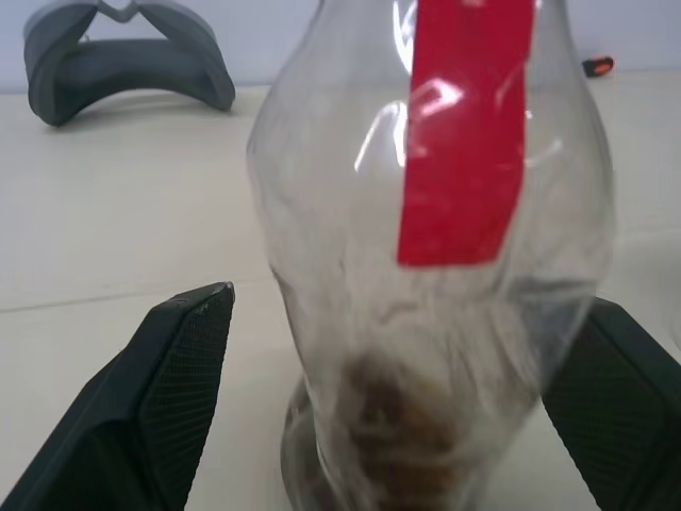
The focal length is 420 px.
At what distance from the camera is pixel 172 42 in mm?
370

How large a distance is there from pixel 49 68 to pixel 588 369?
41.1 centimetres

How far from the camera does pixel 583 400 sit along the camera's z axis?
7.5 centimetres

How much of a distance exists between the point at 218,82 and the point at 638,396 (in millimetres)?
408

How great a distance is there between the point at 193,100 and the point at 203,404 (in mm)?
423

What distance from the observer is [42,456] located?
0.056 metres

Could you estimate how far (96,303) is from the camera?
0.178m

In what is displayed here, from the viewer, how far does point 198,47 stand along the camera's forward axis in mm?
374

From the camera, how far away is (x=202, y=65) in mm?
385

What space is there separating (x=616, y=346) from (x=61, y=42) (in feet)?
1.323

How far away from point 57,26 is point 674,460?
1.390ft

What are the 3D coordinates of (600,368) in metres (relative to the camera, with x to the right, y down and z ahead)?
(0.045, 0.019, 0.071)

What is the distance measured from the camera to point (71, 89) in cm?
35.2

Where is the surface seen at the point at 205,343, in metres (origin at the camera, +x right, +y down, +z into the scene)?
(-0.026, 0.017, 0.081)

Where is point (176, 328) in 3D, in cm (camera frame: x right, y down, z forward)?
(-2.7, 1.2, 7.0)

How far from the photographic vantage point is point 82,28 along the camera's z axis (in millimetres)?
330

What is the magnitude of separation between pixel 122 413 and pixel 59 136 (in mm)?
373

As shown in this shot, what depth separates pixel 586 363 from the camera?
0.244 ft
